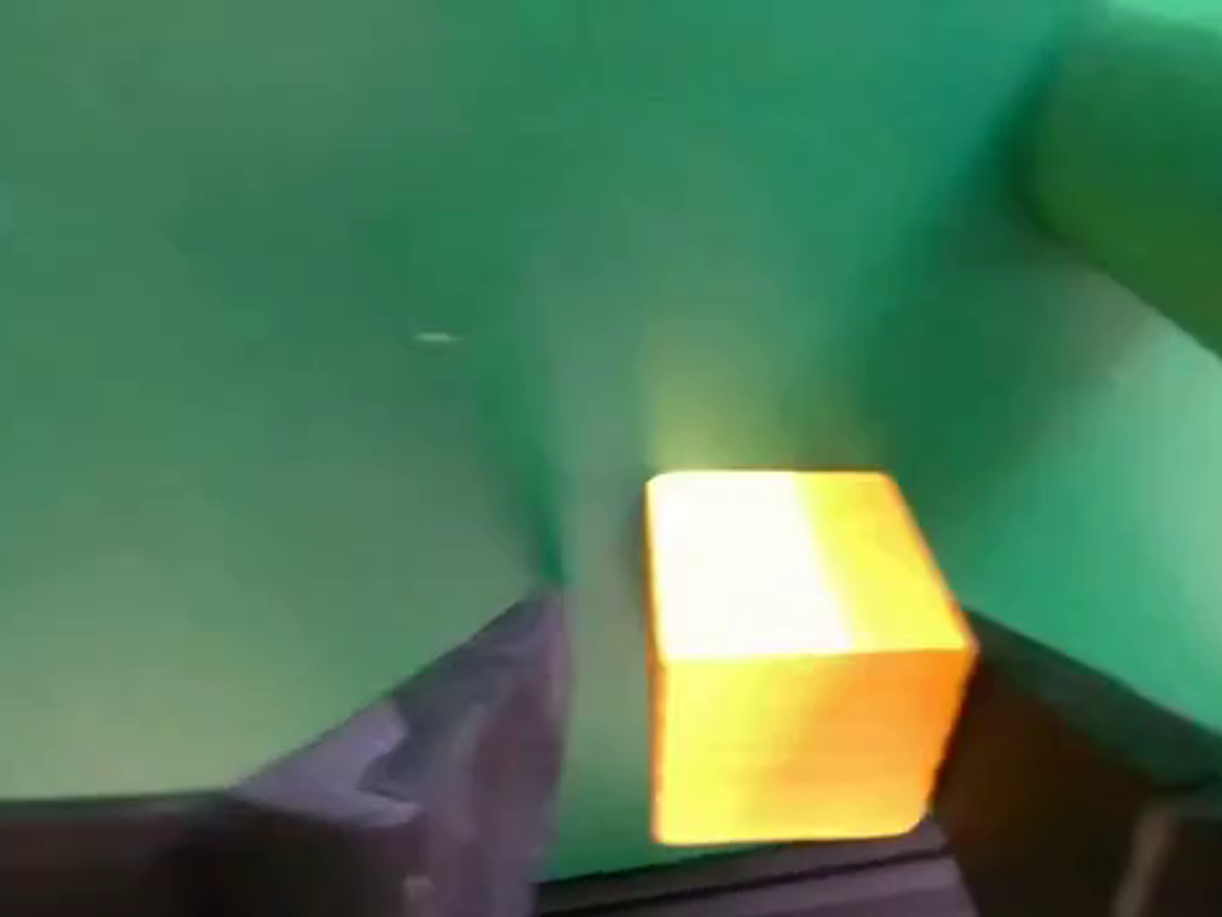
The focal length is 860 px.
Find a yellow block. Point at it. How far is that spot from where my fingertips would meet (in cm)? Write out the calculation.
Where the fingertips would meet: pixel (746, 623), depth ≈ 10.9 cm
Yellow block: pixel (812, 644), depth ≈ 8.2 cm
Ahead = object depth − fingertip depth = 8.2 − 10.9 = -2.7 cm
Right of the fingertips ≈ 0.4 cm
Down from the fingertips ≈ -0.3 cm
Distance = √(ahead² + right² + down²) = √((-2.7)² + 0.4² + (-0.3)²) = 2.7 cm
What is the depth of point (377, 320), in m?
0.09
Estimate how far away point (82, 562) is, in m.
0.11
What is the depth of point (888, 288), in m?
0.10
